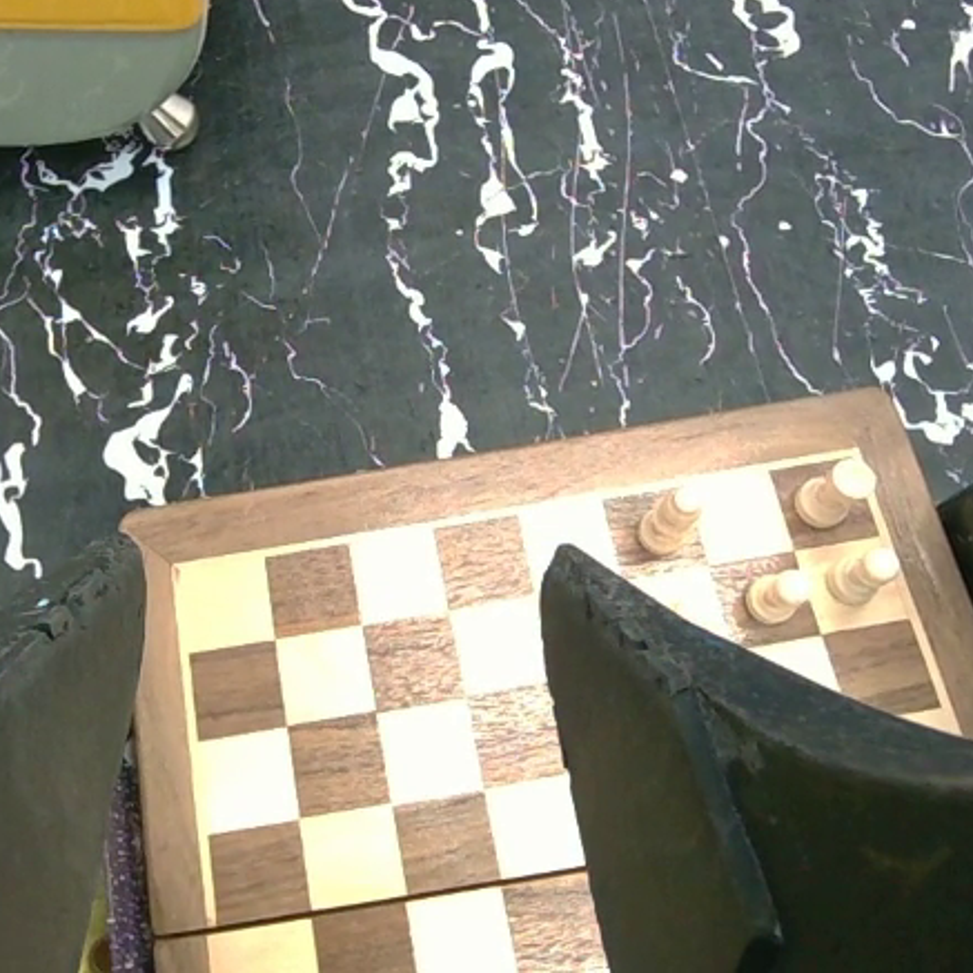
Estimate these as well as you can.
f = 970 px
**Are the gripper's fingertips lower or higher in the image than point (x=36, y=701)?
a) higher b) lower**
a)

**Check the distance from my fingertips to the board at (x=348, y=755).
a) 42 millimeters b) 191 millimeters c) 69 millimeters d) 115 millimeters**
b)

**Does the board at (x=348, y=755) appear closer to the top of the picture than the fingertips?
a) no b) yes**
a)

